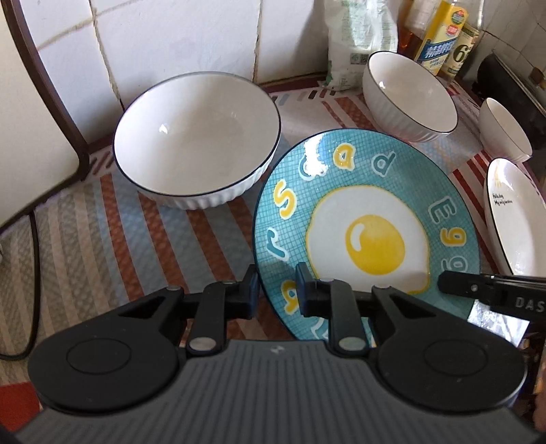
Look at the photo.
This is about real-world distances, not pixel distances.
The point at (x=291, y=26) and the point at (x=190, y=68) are 115 mm apart.
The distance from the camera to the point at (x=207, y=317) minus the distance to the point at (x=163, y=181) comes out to -95 mm.
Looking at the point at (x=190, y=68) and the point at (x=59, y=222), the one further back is the point at (x=190, y=68).
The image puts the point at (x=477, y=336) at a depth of 51 mm.
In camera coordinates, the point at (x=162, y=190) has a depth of 166 mm.
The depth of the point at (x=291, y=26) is 219 mm.
